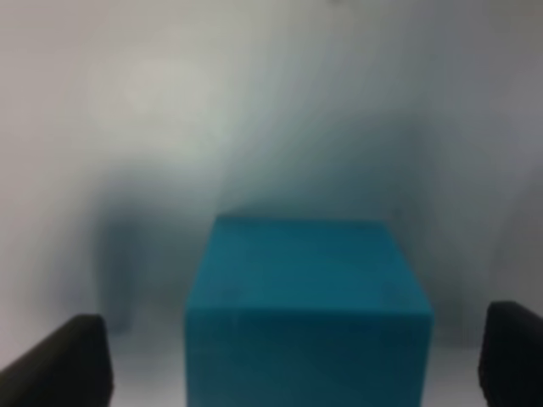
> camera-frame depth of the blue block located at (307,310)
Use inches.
3.7 inches.
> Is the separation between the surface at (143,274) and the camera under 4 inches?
No.
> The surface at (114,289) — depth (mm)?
133 millimetres.
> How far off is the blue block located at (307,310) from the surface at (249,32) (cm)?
6.1 centimetres.
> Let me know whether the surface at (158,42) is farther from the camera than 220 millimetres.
No.
